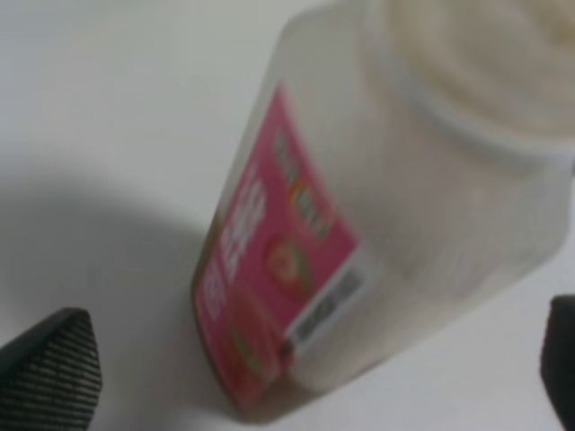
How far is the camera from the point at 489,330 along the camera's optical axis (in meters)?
0.158

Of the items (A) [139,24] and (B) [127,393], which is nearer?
(B) [127,393]

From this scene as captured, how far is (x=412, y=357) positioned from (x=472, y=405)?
1.9cm

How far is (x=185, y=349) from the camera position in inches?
4.96

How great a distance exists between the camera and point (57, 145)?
0.145 metres

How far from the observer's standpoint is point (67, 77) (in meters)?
0.157

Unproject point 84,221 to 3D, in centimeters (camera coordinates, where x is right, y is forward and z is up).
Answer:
(-5.1, 13.5, -0.1)

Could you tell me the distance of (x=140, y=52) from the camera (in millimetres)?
174

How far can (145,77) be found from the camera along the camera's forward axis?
0.554 ft

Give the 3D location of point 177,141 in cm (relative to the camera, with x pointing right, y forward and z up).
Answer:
(-3.3, 15.9, 2.3)

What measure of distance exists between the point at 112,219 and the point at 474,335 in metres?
0.104

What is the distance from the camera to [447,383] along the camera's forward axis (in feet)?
0.472

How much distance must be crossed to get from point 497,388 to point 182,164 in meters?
0.106

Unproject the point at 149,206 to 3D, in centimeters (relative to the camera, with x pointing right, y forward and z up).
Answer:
(-3.8, 14.4, 0.3)

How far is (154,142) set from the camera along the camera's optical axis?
15.6 cm

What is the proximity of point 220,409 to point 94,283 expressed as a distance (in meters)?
0.041

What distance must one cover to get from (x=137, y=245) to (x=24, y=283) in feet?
0.088

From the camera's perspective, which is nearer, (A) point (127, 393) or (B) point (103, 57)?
(A) point (127, 393)

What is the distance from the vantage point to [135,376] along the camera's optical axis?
11.8cm

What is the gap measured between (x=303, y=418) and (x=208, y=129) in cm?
8.7

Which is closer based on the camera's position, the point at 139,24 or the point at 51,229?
the point at 51,229
